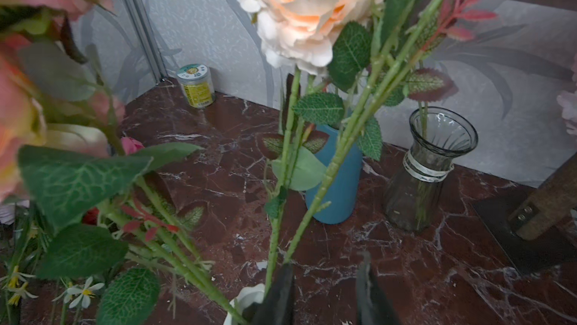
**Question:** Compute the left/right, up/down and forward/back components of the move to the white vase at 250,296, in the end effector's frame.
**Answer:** 72 mm left; 155 mm down; 89 mm forward

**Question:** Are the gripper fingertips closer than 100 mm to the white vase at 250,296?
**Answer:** nope

